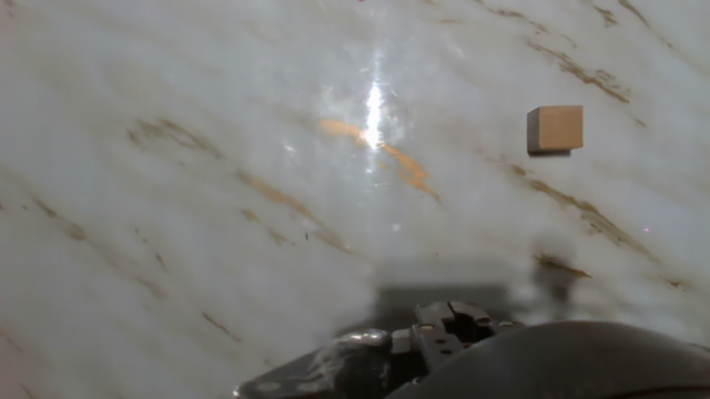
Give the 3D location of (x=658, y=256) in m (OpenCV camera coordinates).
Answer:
(0.222, 0.040, 0.379)

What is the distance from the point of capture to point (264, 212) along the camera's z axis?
385mm

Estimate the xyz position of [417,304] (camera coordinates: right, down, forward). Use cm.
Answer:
(4.2, 7.7, 38.2)

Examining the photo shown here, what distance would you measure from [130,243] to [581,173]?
34.7cm

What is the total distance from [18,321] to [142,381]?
4.20 inches

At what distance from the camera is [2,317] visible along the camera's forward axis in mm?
386

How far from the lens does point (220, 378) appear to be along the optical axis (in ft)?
1.257

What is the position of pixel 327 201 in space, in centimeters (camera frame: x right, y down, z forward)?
(-2.6, -0.1, 38.4)

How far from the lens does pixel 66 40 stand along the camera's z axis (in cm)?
38.7

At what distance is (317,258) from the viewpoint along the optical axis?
38.4 centimetres

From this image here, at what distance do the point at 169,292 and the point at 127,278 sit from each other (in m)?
0.034

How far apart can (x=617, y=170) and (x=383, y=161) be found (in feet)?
0.577

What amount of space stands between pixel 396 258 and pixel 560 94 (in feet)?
0.575

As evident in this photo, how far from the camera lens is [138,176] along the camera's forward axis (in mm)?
386

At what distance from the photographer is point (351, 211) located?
384 millimetres

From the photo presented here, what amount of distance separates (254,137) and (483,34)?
19.0 cm

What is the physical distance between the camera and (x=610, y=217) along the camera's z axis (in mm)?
379

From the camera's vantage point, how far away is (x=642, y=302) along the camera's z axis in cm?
37.9
